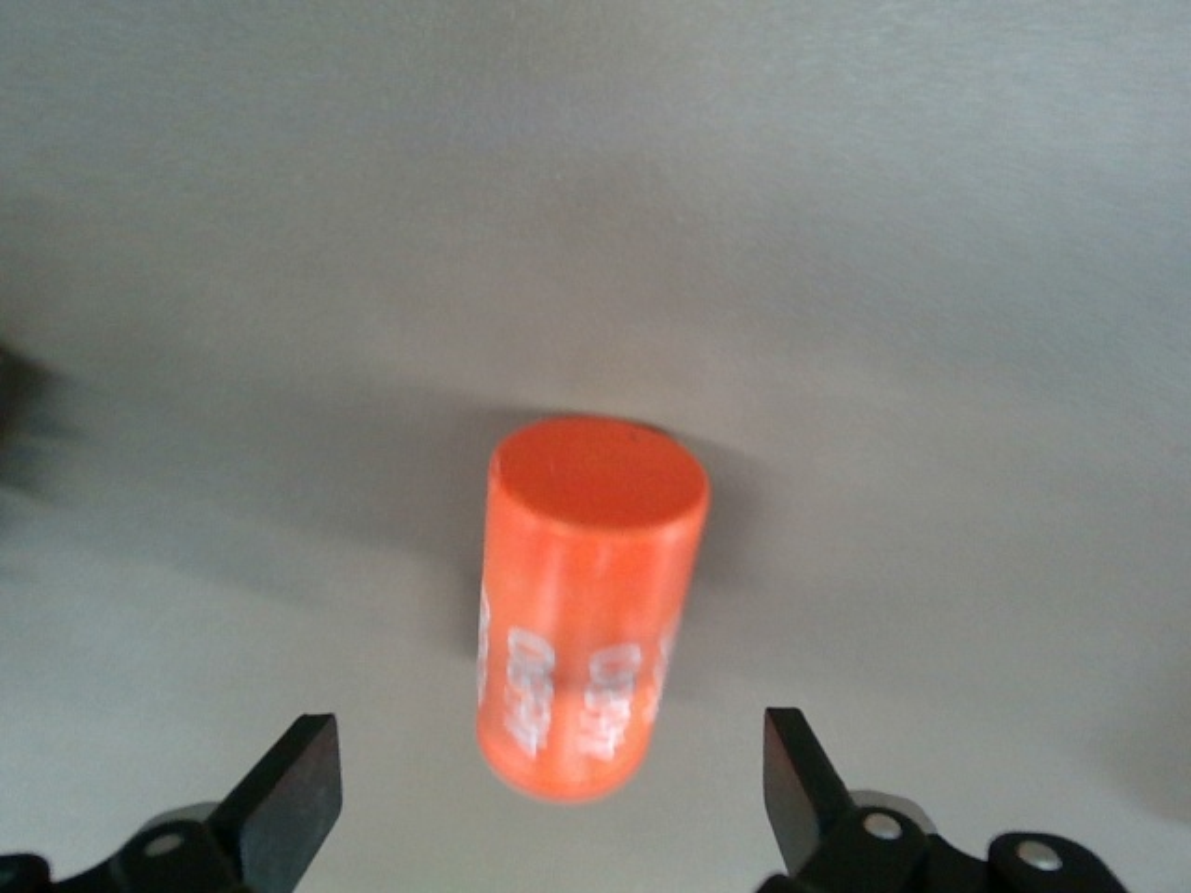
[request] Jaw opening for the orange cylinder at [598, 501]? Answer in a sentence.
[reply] The true width of the orange cylinder at [598, 501] is 4.3 cm.
